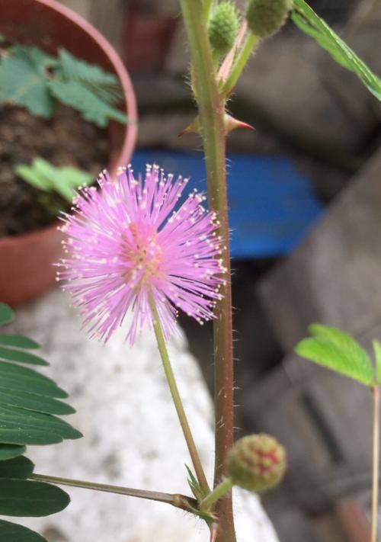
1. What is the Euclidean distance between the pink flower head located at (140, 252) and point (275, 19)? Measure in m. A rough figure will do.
0.03 metres
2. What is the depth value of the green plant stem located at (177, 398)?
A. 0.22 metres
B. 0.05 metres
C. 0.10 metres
C.
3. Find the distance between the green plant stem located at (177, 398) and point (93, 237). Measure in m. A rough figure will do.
0.02 metres
